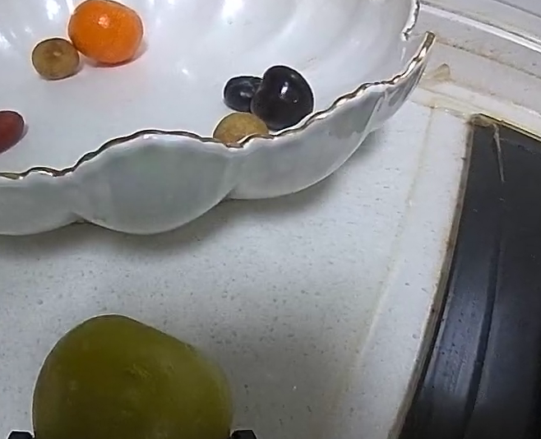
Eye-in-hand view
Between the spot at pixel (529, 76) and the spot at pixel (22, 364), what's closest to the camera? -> the spot at pixel (22, 364)
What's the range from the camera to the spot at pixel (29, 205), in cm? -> 13.3 cm
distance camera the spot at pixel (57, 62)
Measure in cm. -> 26.4 cm
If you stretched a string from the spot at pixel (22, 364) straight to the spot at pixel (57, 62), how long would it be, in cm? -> 18.8 cm
